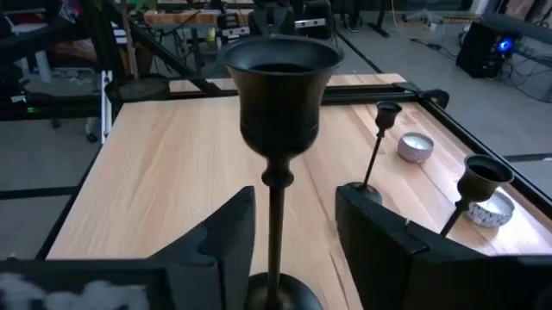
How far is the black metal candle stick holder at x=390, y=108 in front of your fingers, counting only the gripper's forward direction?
25.8 centimetres
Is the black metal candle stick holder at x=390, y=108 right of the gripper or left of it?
right
